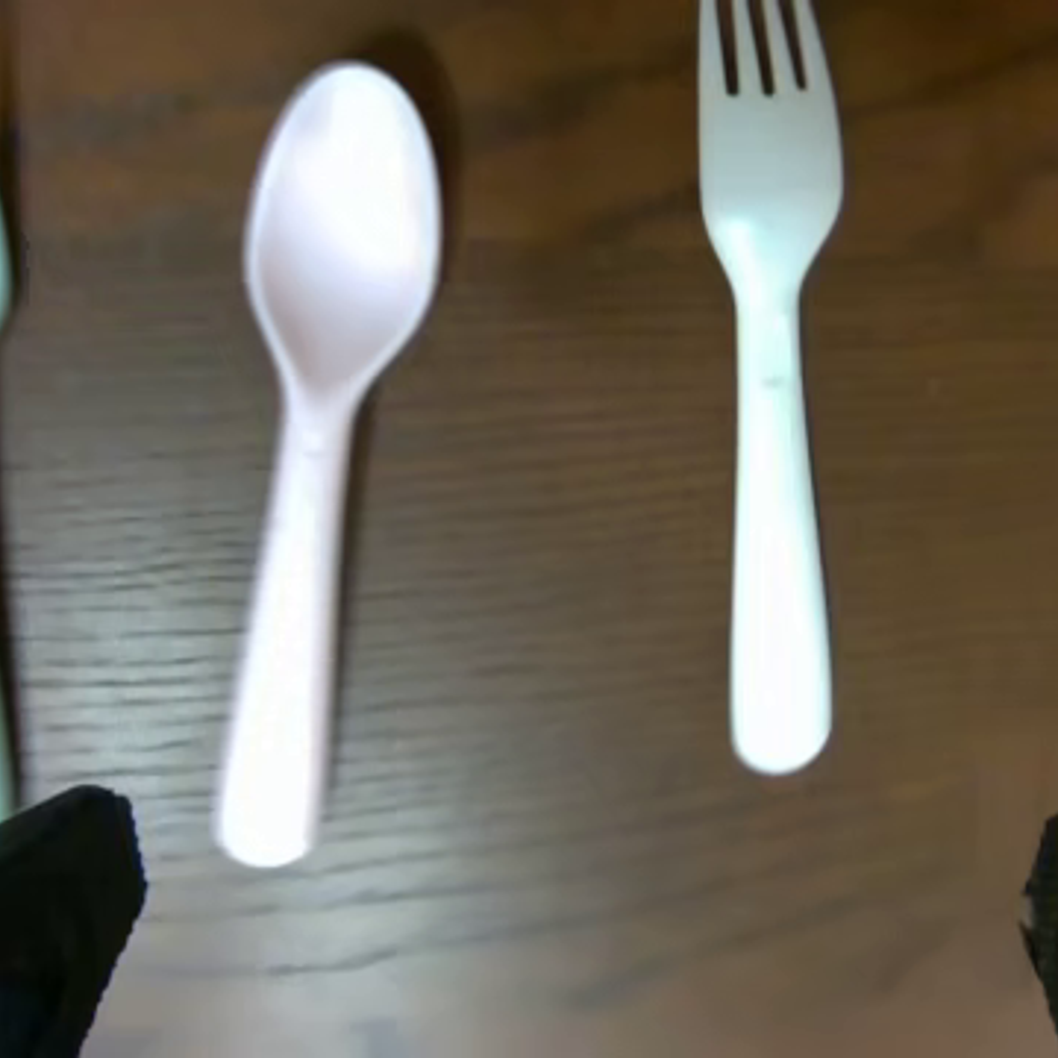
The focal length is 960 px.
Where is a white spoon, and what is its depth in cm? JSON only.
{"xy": [345, 201], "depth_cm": 16.7}
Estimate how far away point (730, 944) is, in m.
0.228
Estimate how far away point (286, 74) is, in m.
0.164
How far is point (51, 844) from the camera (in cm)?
8.4
